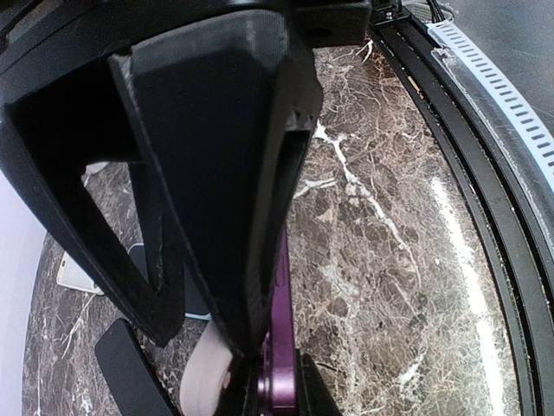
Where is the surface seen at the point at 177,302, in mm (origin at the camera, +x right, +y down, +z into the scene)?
(-33, 34, 101)

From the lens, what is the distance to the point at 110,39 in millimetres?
36

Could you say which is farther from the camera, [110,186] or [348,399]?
[110,186]

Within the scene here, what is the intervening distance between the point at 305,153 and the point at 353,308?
176mm

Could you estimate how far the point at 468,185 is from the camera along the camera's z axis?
22.3 cm

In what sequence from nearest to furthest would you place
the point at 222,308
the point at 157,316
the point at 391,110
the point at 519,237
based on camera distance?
the point at 222,308 → the point at 157,316 → the point at 519,237 → the point at 391,110

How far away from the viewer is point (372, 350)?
199mm

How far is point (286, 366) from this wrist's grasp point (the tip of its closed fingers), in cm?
2.0

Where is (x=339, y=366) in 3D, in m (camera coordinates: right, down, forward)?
(0.054, 0.121, 0.203)

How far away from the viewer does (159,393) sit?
242 mm

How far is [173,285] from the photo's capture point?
100 millimetres

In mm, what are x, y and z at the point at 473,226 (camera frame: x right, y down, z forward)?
(169, 14, 206)

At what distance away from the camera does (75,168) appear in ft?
0.20

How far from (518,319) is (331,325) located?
0.15m

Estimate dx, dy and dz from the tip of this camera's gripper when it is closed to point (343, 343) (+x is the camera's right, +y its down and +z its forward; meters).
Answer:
(0.055, 0.050, 0.118)

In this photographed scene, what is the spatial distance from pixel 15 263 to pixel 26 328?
0.14 m

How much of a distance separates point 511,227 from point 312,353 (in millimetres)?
196

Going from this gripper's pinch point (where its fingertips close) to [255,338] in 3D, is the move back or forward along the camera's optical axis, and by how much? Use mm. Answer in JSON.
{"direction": "back", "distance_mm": 21}

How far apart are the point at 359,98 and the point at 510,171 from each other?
0.610 feet

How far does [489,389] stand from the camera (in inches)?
5.72

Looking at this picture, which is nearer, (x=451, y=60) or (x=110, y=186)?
(x=451, y=60)

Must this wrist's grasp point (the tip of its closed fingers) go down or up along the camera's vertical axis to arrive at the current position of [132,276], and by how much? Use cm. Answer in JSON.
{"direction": "up", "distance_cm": 3.5}

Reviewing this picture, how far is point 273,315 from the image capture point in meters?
0.09

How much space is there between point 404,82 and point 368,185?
0.489ft

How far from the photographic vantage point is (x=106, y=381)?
0.27m

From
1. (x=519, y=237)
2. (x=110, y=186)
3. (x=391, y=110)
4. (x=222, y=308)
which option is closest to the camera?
(x=222, y=308)

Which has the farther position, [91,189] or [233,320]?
[91,189]
